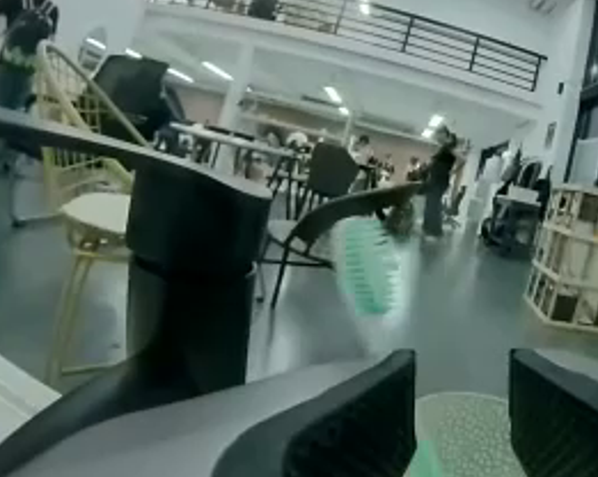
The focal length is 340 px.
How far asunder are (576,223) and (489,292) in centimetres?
90.3

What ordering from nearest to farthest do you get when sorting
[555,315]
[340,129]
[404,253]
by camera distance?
[555,315]
[404,253]
[340,129]

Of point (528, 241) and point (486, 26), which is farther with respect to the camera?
point (486, 26)

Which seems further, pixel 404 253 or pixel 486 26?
pixel 486 26

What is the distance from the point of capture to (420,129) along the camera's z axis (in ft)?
21.71

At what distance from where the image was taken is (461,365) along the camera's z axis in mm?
1287

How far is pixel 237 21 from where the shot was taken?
18.060ft

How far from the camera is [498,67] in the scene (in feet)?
15.42

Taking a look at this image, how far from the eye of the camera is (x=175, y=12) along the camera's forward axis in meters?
5.75

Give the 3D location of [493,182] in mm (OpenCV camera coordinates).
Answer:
(3309, -941, 5299)

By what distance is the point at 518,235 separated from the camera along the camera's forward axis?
3.86 metres

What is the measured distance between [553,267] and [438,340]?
3.095 ft

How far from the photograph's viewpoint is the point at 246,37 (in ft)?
18.16

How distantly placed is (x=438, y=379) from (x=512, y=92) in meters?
5.30

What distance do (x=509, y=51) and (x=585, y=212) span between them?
15.734 feet

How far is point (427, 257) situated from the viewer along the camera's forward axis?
316.0 centimetres

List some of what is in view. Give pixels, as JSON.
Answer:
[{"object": "pale green translucent cup", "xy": [477, 450]}]

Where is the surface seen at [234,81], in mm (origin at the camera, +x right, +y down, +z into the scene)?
(-1191, -2506, 5742)
